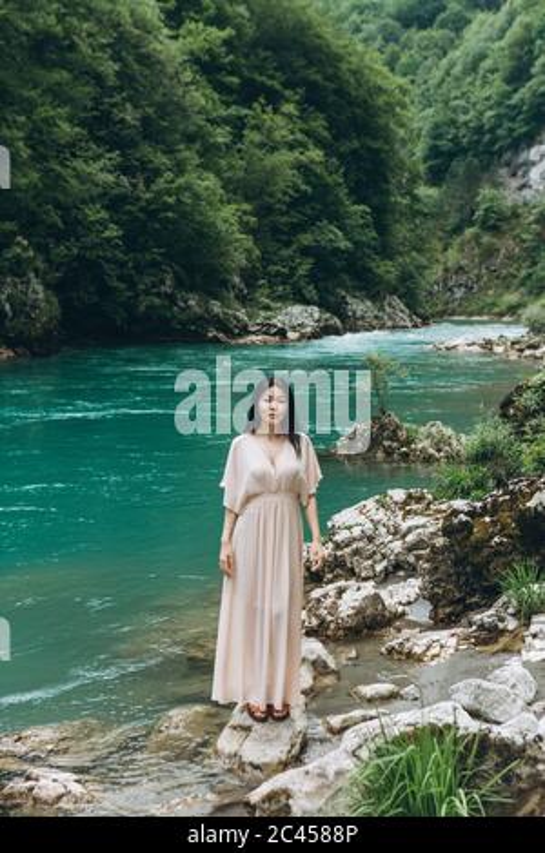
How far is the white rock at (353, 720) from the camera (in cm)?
658.6
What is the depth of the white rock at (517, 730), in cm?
545.7
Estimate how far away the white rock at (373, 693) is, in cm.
734.0
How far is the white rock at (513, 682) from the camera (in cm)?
659.8
